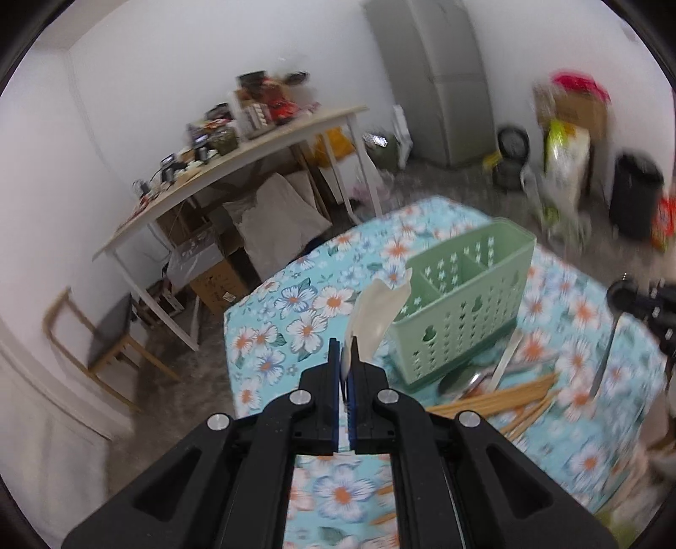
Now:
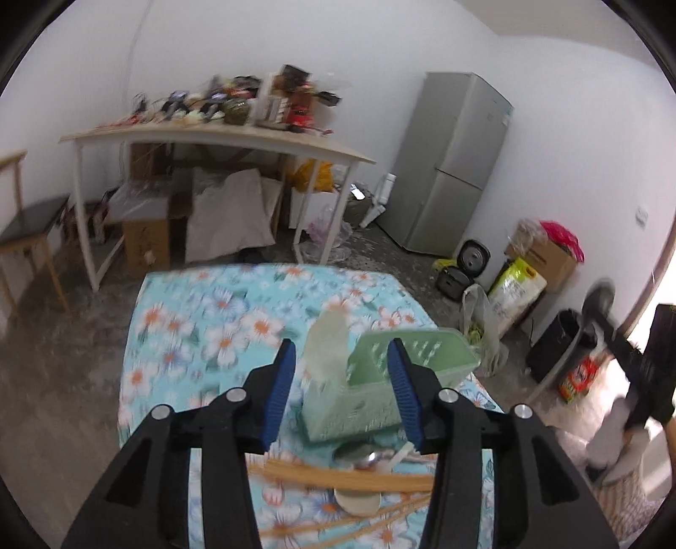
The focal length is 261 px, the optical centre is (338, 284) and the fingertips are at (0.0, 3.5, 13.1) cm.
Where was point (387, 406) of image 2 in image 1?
[461, 322]
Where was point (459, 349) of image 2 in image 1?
[510, 235]
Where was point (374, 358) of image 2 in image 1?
[433, 283]
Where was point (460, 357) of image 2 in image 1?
[514, 242]
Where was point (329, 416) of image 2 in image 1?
[405, 355]
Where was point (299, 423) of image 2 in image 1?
[396, 372]
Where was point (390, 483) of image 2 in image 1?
[500, 401]
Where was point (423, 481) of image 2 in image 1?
[536, 388]
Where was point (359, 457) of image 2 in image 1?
[462, 384]
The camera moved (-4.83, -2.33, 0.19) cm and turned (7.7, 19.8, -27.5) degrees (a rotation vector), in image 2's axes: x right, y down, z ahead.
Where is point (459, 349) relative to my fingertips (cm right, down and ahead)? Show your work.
Match in image 1: (510, 235)
Lens distortion: too large to triangulate
Estimated depth ≈ 28.4 cm
Right of the camera ≈ 14.6 cm
Down from the camera ≈ 7.8 cm
From the fingertips = (right, down, depth) − fingertips = (14.6, 7.8, 28.4) − (0.0, 3.5, 13.1) = (14.6, 4.3, 15.3) cm
Between the fingers? no
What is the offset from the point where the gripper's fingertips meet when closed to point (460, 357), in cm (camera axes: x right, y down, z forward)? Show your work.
Match in image 1: (514, 242)
Lens distortion: too large to triangulate
Estimated depth ≈ 27.9 cm
Right of the camera ≈ 14.7 cm
Down from the camera ≈ 8.8 cm
From the fingertips = (right, down, depth) − fingertips = (14.7, 8.8, 27.9) − (0.0, 3.5, 13.1) = (14.7, 5.3, 14.8) cm
Between the fingers? no
